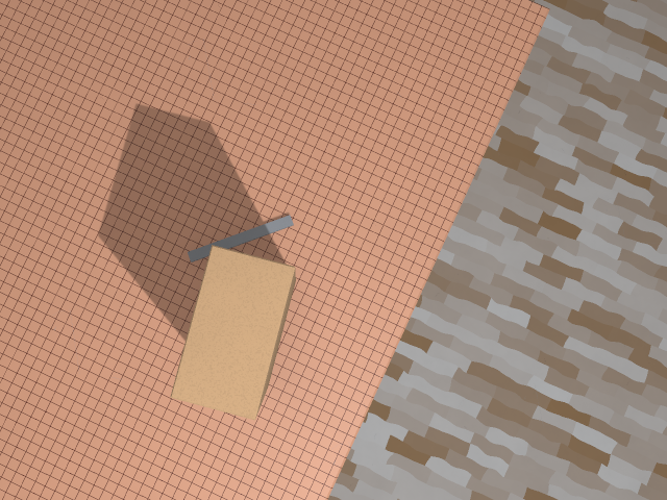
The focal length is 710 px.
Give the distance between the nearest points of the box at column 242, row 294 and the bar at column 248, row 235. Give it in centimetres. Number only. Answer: 1.7
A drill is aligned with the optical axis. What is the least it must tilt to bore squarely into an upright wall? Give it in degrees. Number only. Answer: 84
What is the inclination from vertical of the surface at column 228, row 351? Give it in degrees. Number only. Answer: 90
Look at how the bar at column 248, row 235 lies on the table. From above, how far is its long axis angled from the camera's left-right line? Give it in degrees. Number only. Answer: 20
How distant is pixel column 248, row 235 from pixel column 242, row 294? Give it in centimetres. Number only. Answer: 19.9
